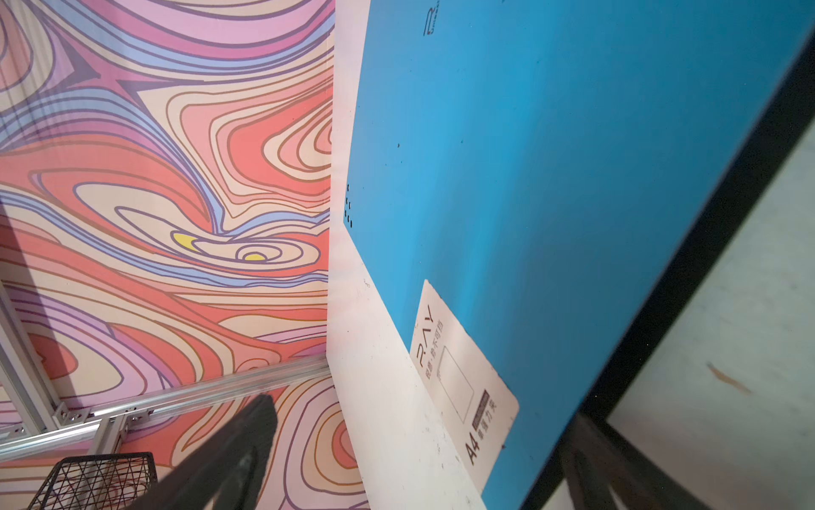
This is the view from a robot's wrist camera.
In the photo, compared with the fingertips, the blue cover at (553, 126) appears higher.
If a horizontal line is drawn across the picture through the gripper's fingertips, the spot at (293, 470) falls below it.
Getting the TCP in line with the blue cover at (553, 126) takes 4.6 cm to the right and 8.0 cm up.
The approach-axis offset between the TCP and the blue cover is 3.3 cm.
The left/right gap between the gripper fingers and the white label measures 3.2 cm to the right.
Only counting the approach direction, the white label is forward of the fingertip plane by 2.4 cm.
